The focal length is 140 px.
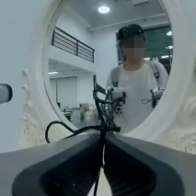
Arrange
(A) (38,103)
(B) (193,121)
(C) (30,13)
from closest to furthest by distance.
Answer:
(B) (193,121), (A) (38,103), (C) (30,13)

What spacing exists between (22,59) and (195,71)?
2.233ft

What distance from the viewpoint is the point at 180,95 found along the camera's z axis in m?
0.268

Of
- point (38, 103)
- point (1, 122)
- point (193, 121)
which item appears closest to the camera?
point (193, 121)

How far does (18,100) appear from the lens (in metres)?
0.614

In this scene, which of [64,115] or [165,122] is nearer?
[165,122]

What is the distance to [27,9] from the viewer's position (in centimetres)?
59.6

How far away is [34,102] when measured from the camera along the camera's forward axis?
0.474 meters

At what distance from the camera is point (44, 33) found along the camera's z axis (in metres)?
0.493

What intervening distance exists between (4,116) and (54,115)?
1.422 feet

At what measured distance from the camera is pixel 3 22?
74.0 cm

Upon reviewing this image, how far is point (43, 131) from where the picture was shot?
46.6 cm

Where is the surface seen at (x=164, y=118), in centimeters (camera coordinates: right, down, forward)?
(14.1, 4.7, 28.5)

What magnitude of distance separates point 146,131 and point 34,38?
1.689ft

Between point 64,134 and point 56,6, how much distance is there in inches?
18.54

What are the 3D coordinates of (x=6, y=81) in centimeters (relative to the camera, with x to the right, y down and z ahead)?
(-48.6, -7.0, 67.2)

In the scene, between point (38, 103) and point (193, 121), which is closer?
point (193, 121)

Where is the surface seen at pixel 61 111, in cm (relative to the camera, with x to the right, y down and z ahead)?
(-12.4, 4.9, 47.3)

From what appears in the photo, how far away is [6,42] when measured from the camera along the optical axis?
69.7 centimetres

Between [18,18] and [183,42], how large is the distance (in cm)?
82.1

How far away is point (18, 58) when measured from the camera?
618 mm

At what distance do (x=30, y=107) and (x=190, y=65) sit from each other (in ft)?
1.696

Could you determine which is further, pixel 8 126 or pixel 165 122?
pixel 8 126
